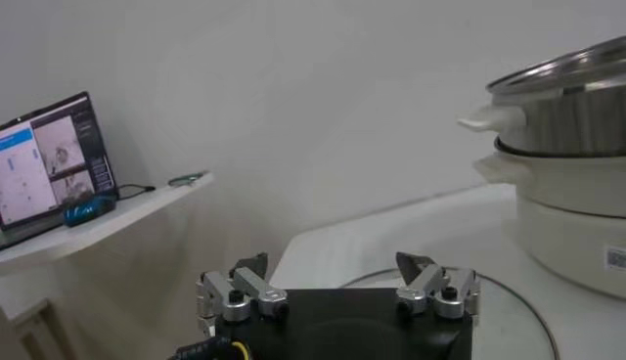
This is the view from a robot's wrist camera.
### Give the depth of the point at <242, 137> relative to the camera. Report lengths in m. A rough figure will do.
About 0.75 m from the camera.

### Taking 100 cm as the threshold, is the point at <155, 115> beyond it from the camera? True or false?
False.

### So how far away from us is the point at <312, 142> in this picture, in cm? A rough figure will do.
Looks like 73 cm.

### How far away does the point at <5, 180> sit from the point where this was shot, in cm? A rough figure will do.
Maybe 80 cm.

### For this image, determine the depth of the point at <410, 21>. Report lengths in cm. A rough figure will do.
The point at <410, 21> sits about 63 cm away.

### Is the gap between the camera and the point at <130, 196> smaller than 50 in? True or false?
True.

